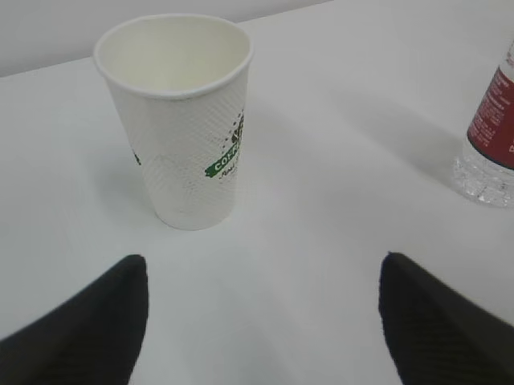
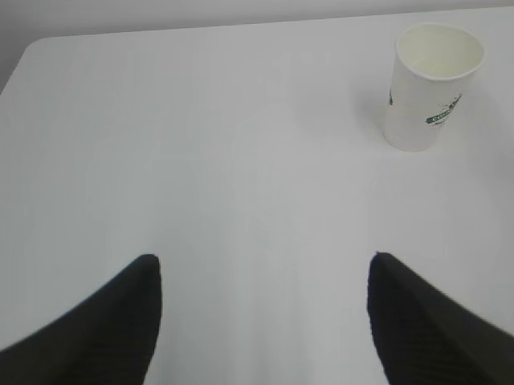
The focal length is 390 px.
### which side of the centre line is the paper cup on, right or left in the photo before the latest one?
left

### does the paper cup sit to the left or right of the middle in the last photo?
right

